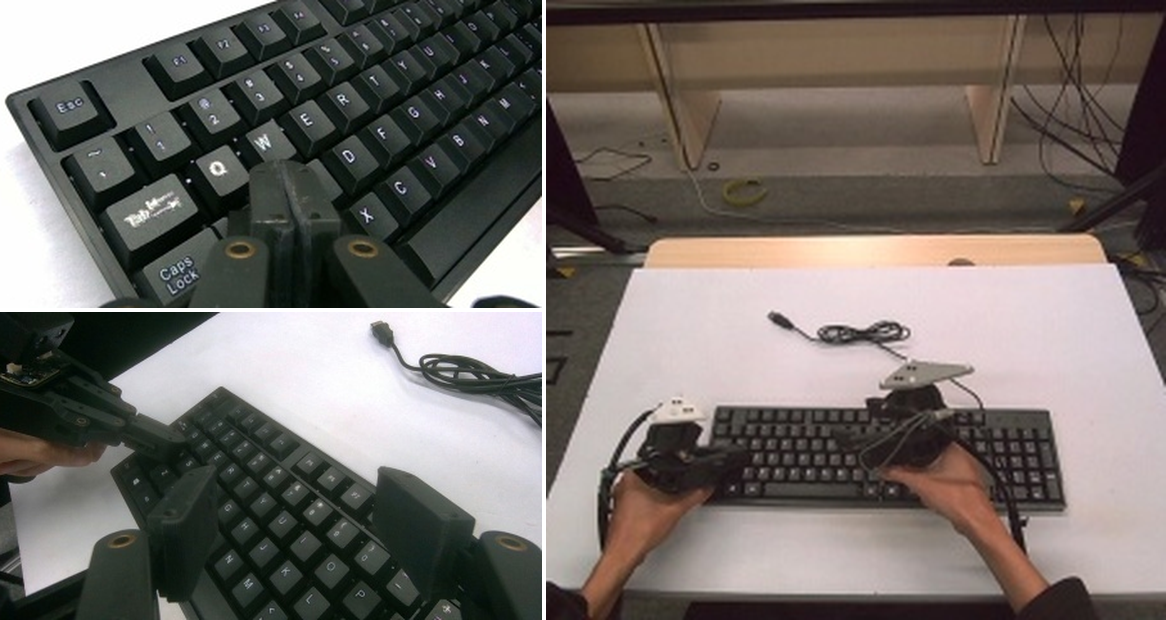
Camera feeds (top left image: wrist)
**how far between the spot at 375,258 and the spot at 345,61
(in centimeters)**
9.7

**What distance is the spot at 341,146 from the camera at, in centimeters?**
12.7

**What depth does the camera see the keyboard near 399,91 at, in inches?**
5.8

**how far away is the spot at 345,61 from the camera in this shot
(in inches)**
5.7

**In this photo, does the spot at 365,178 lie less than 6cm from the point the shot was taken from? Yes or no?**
No

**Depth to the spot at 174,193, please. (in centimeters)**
10.2

